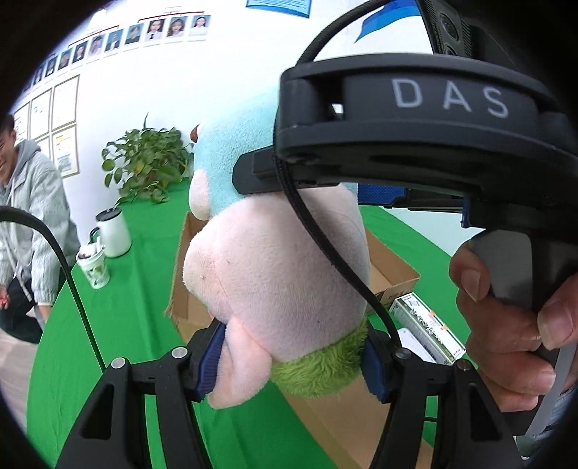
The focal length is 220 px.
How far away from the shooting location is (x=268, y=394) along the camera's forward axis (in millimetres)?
233

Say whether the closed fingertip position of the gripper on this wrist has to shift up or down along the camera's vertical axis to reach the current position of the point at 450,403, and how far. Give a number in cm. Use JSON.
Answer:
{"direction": "down", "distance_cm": 2.0}

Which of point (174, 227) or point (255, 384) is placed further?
point (174, 227)

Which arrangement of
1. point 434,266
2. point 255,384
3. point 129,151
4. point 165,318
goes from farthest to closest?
point 129,151 → point 434,266 → point 165,318 → point 255,384

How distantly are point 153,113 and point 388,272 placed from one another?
4.044 ft

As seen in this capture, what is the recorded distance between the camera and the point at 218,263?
0.087 metres

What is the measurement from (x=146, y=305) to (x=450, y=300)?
25.00 inches

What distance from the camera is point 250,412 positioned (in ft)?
0.685

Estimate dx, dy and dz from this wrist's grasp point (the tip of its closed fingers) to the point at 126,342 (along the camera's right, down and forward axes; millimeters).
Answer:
(-252, 108, 119)

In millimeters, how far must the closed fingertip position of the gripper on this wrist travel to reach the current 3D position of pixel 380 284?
366

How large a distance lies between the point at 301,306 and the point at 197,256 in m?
0.051

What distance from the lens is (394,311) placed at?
0.369 metres

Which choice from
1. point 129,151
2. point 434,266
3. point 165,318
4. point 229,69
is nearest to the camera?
point 165,318

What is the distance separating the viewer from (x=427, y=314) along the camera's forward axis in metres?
0.330

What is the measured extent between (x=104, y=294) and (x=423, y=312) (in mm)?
602

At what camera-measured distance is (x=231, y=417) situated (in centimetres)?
19.9

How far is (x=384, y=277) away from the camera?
1.511 ft

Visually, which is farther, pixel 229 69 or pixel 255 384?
pixel 229 69

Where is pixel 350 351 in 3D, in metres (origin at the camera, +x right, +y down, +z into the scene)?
(0.026, 0.045, 0.088)

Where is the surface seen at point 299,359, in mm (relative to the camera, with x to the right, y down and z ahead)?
(4, 47, 87)

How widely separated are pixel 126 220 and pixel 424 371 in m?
0.785

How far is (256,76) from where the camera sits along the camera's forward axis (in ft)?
2.918

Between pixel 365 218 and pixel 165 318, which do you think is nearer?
pixel 165 318

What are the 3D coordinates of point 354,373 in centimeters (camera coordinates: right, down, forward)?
(3.0, 5.8, 9.0)

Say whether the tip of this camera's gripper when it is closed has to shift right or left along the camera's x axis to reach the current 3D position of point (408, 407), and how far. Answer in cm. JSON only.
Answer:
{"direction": "right", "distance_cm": 3.5}

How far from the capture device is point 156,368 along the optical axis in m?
0.060

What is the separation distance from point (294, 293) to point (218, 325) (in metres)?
0.039
